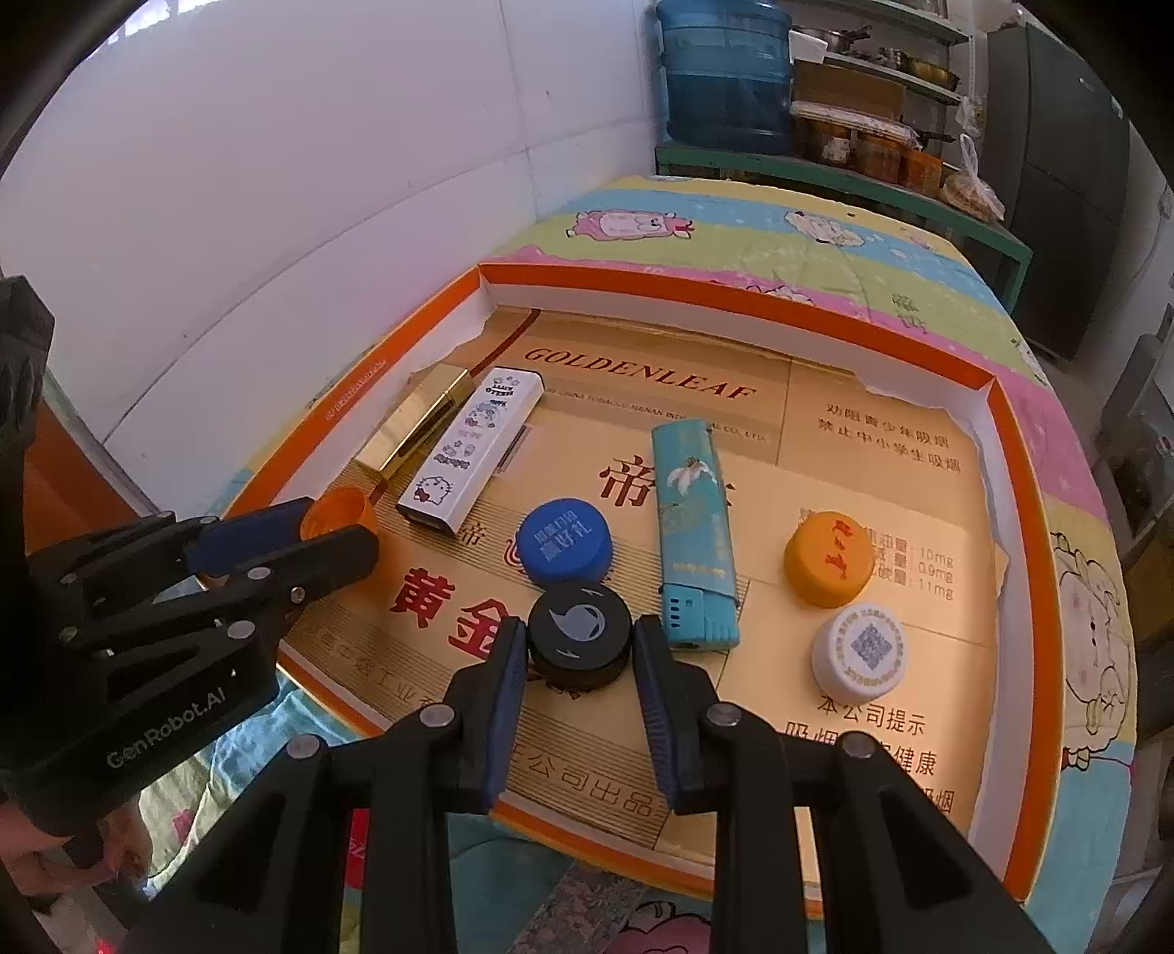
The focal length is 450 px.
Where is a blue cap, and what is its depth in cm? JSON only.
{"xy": [563, 544], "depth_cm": 13.7}
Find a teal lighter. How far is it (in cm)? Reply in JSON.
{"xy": [694, 544], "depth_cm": 13.3}
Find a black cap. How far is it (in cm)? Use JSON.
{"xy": [582, 639], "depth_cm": 11.8}
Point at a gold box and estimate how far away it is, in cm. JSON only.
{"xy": [412, 434], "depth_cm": 17.0}
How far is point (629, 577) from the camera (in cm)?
14.3
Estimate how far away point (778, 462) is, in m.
0.162
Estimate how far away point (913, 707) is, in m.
0.103
